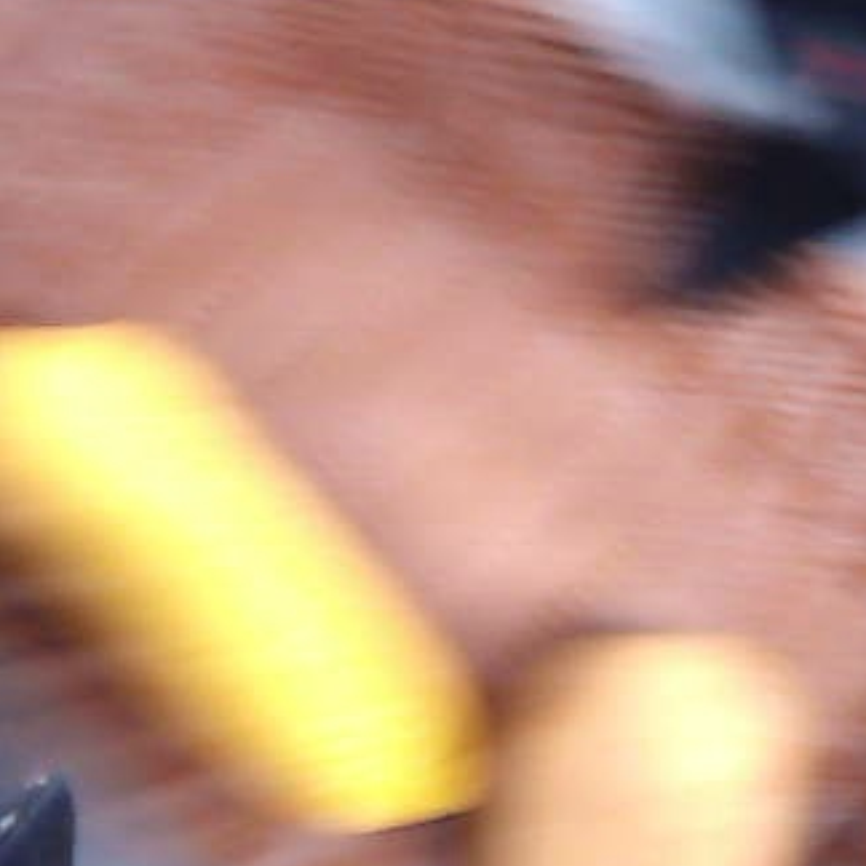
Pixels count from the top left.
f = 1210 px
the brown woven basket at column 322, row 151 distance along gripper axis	0.247 m
